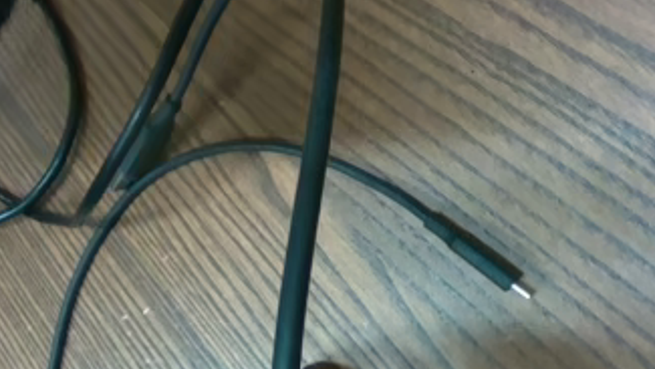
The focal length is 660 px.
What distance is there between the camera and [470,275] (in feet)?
0.712

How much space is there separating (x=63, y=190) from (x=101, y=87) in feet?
0.155

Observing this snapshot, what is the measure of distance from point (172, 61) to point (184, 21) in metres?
0.016

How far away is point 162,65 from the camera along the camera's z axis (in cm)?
26.4

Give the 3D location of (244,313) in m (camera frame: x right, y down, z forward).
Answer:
(-0.031, 0.048, 0.242)

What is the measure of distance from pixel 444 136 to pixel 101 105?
14.4 cm

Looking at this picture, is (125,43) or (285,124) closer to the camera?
(285,124)

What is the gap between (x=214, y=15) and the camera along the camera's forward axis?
25.9 centimetres

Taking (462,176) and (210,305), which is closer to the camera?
(462,176)

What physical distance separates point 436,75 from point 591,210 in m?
0.067

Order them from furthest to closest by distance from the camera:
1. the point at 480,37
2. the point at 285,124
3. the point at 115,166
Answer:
the point at 115,166
the point at 285,124
the point at 480,37

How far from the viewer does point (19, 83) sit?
0.957 feet

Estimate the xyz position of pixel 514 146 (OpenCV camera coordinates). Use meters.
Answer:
(0.060, -0.012, 0.217)

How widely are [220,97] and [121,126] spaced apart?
0.047m

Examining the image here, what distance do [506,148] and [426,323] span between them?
0.208ft

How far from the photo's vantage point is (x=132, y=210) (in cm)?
26.4

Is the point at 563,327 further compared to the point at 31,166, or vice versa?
the point at 31,166

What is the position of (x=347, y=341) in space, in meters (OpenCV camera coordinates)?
(0.007, 0.055, 0.227)

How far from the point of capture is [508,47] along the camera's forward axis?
0.221 meters

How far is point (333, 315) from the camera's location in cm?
23.0

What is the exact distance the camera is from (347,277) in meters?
0.230

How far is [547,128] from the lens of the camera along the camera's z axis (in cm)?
21.4

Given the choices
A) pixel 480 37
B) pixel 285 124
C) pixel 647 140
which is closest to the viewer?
pixel 647 140
